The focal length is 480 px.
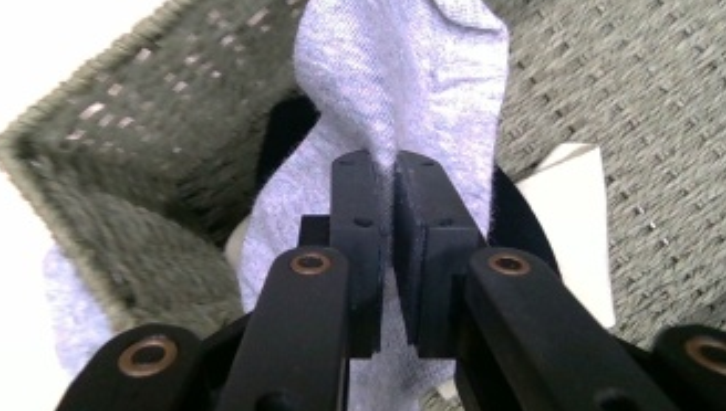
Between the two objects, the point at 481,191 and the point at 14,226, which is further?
the point at 14,226

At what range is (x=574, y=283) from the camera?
0.226 metres

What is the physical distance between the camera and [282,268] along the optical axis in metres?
0.075

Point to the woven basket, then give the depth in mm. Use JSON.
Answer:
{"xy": [100, 116], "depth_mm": 159}

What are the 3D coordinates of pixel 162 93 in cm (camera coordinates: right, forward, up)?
(-7.4, 17.4, 4.1)

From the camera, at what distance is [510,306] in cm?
6.8

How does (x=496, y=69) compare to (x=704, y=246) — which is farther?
(x=704, y=246)

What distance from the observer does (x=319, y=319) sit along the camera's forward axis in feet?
0.211

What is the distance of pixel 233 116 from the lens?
0.755 ft

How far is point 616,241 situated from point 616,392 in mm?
214

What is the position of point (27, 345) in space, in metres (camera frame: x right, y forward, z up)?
(-0.185, 0.259, -0.077)

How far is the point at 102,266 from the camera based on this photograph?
0.141 meters

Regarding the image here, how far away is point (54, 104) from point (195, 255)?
89 mm

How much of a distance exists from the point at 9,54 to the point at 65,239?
0.196 m

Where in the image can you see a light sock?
[401,69]

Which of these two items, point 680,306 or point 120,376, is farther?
point 680,306

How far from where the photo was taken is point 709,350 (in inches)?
2.45

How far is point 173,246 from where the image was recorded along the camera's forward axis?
0.197 metres
